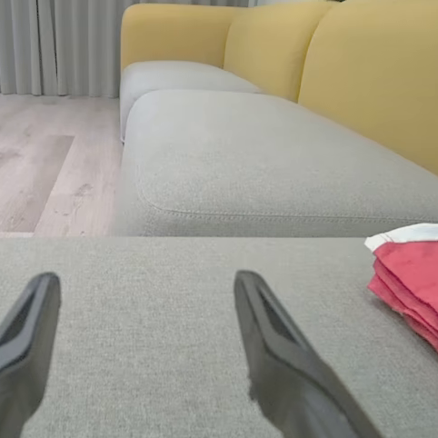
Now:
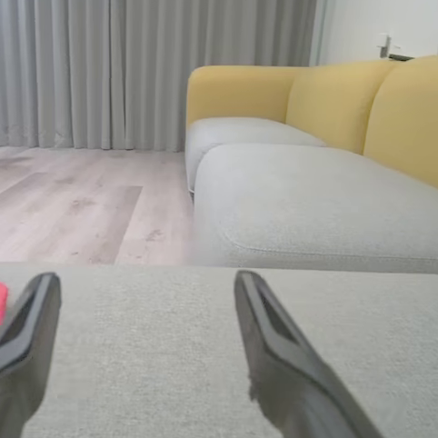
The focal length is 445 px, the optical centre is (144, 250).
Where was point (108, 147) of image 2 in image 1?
[39, 93]
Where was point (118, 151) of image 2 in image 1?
[50, 97]
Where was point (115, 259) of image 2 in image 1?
[40, 217]
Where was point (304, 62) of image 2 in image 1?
[243, 1]
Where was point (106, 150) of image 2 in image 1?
[37, 96]
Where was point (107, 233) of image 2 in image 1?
[33, 189]
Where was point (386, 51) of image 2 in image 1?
out of view
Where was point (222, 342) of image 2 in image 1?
[98, 349]
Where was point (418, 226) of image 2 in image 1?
[347, 182]
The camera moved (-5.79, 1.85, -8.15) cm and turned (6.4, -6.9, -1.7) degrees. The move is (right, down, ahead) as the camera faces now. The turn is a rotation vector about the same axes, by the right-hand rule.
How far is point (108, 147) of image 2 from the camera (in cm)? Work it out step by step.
Same point in image 1: (39, 93)
Lens distortion: small
Without the rotation = (39, 93) rotated by (-6.4, 6.9, 1.7) degrees = (100, 147)
Disparity in x = 100 - 108 = -8 px, too small to triangulate
Depth ≈ 376.6 cm
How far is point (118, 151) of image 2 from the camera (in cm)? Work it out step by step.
Same point in image 1: (50, 97)
Lens distortion: small
Without the rotation = (50, 97) rotated by (-6.4, 6.9, 1.7) degrees = (111, 151)
Disparity in x = 111 - 118 = -7 px, too small to triangulate
Depth ≈ 363.2 cm
